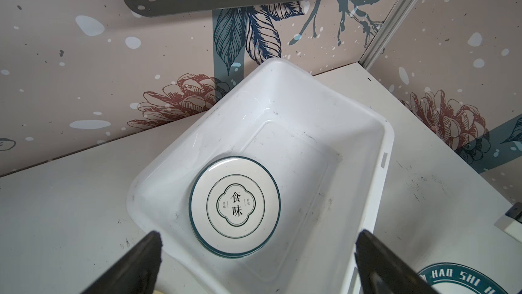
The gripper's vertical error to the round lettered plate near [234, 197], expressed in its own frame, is 22 cm down.
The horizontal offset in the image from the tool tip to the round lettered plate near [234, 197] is 4 cm left.
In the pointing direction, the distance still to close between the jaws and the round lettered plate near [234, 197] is 25 cm.
